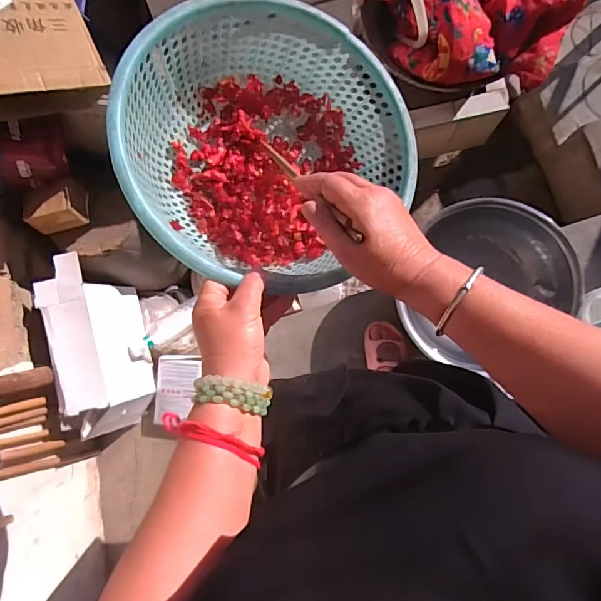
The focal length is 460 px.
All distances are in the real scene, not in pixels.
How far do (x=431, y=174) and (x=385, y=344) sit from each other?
0.779 m

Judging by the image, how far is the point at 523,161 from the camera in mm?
1610

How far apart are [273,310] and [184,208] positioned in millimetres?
161

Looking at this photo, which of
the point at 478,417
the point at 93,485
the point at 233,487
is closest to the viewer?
the point at 233,487

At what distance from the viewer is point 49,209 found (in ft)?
3.318

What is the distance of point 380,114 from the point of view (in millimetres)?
501

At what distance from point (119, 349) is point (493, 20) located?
3.918 ft

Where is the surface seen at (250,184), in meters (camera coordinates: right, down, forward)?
(-0.057, -0.129, 0.512)

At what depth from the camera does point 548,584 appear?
17.3cm

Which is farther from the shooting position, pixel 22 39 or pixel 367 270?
pixel 22 39

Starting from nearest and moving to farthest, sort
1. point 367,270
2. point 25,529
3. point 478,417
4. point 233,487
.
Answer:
point 233,487 → point 367,270 → point 478,417 → point 25,529

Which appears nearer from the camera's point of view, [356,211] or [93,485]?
[356,211]

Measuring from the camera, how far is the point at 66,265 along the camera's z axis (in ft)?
3.485

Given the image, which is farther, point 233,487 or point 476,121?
point 476,121

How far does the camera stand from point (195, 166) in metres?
0.502

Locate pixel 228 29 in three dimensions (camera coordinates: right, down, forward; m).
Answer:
(-0.074, -0.275, 0.465)

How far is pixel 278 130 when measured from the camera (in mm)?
543

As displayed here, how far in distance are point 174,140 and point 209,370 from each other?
0.270 meters

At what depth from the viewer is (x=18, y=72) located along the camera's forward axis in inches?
30.49

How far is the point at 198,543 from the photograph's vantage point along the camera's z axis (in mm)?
304

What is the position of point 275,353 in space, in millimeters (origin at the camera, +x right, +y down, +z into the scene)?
(-68, 142, 1229)

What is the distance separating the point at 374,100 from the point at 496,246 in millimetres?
835

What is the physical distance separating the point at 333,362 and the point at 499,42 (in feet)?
2.835
